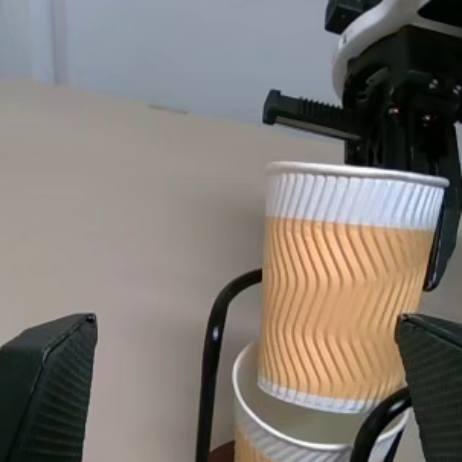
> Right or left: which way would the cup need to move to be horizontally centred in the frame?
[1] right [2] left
[2] left
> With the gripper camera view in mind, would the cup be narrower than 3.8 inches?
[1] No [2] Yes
[2] Yes
